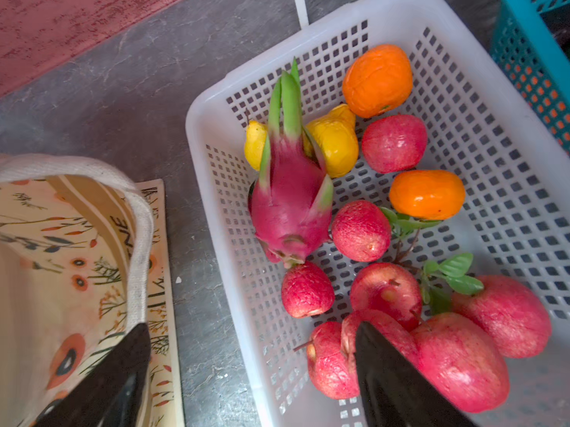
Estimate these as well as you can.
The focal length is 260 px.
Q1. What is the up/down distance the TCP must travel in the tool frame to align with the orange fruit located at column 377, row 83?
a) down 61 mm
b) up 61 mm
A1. b

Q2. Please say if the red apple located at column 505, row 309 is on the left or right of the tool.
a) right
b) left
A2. a

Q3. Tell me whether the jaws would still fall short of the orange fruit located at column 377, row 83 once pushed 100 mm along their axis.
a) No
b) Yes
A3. b

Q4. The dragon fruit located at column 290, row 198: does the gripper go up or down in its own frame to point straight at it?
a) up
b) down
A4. b

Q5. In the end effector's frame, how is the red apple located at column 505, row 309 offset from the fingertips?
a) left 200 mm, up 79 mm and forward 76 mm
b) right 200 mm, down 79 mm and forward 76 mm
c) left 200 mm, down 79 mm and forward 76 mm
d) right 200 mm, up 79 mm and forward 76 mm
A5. b

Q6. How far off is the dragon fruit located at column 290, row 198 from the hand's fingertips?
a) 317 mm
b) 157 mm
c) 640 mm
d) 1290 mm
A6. b

